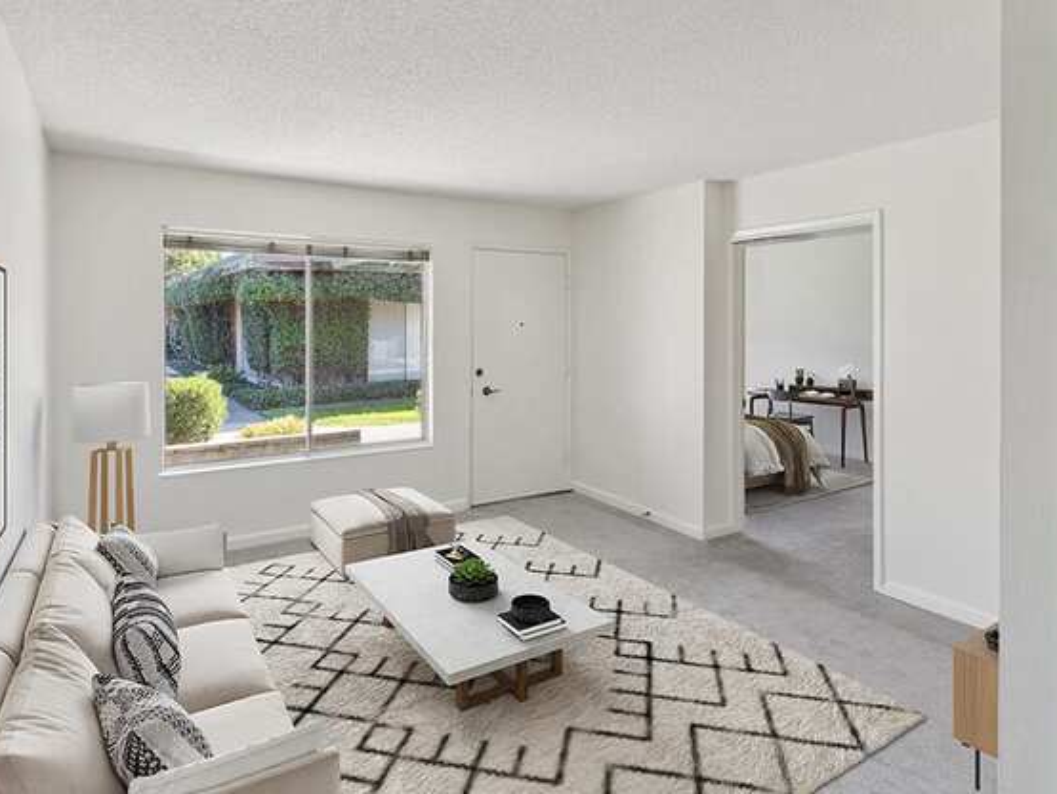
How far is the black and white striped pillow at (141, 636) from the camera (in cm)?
181.0
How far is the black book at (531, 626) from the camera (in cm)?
242.0
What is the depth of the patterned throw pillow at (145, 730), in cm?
133.4
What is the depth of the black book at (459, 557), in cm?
311.1
